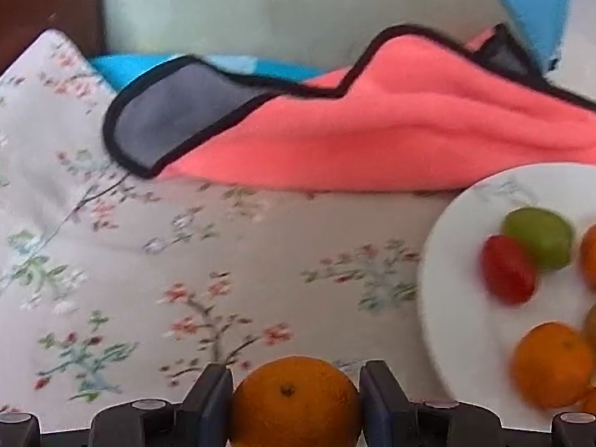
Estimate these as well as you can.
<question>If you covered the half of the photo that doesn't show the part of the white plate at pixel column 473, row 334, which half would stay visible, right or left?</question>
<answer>right</answer>
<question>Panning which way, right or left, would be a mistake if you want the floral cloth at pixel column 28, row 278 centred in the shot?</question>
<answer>right</answer>
